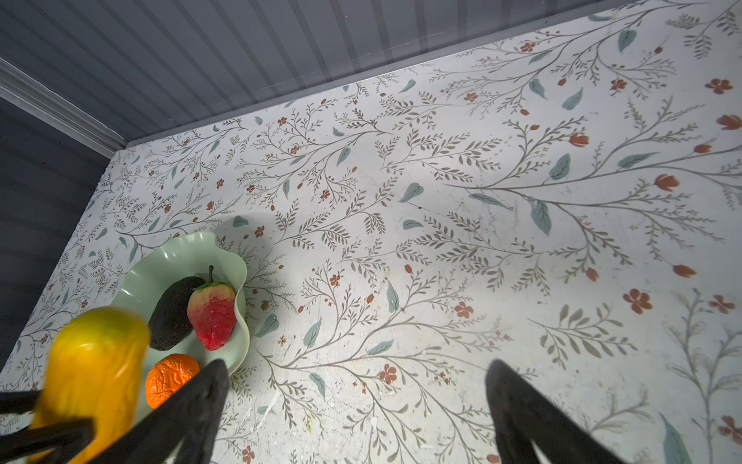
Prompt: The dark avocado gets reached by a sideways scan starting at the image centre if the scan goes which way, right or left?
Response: Left.

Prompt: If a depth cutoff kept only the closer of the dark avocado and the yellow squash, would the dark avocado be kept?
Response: No.

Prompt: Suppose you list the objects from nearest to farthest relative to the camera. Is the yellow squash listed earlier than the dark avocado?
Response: Yes.

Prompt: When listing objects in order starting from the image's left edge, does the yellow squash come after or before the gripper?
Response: Before.

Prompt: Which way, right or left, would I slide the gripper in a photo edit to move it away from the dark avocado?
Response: Right.

